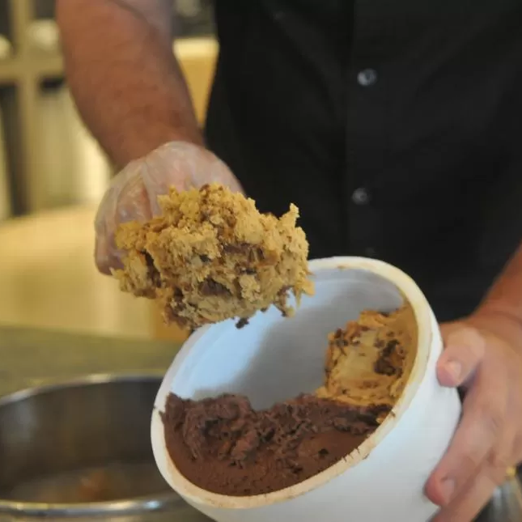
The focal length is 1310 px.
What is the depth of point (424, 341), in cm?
87.8
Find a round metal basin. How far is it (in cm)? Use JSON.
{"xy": [56, 451], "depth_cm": 124.8}
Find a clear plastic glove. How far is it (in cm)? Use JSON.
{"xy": [146, 190], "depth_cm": 98.5}
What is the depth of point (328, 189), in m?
1.342
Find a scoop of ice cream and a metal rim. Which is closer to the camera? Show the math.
Scoop of ice cream: pixel (214, 257), depth ≈ 85.9 cm
Metal rim: pixel (42, 507), depth ≈ 99.9 cm
Comparison: 85.9 < 99.9
Closer: scoop of ice cream
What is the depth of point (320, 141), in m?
1.323
